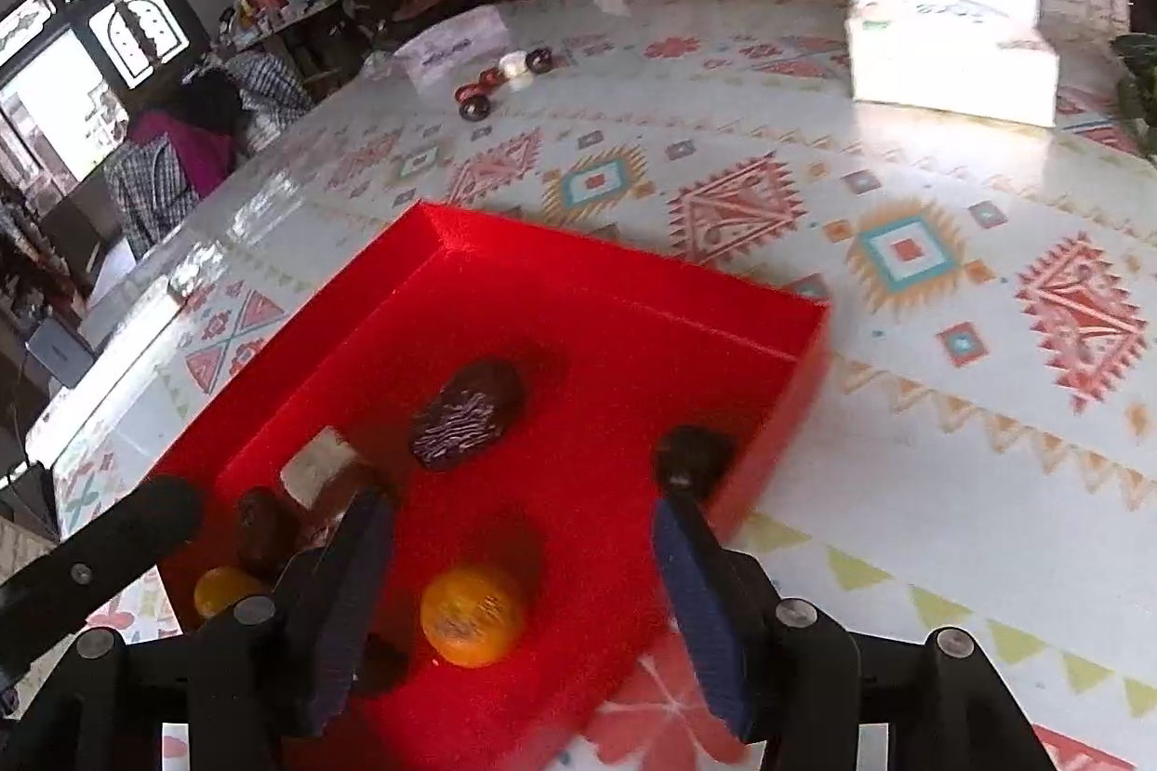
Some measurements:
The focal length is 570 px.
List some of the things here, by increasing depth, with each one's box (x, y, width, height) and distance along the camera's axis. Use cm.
1. orange fruit: [420, 565, 106, 103], 14.9 cm
2. dark round fruit: [654, 425, 81, 77], 16.8 cm
3. orange fruit: [193, 566, 75, 54], 18.3 cm
4. dark round fruit: [236, 487, 63, 98], 20.6 cm

